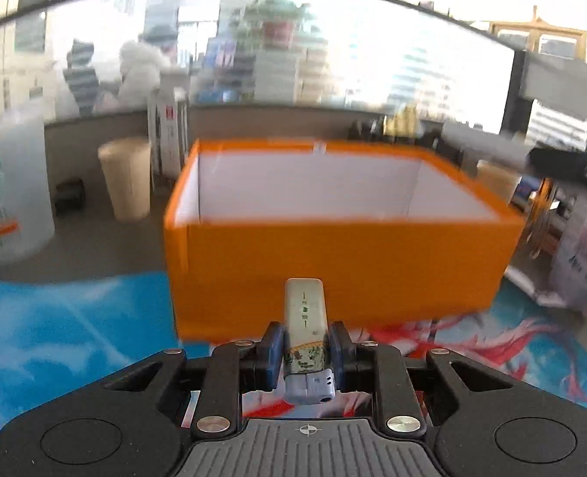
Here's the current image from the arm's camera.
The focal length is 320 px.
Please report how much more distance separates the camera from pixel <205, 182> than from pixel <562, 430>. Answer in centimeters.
32.7 centimetres
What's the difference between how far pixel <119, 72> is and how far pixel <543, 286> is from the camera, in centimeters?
8.2 centimetres
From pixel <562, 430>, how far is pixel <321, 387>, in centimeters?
8.5 centimetres
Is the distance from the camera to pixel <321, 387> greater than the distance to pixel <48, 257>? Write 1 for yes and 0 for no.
0
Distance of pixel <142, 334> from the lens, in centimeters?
23.5 centimetres
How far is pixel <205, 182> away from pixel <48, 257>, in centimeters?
21.9 centimetres
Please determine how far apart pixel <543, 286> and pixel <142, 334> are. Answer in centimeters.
45.1 centimetres
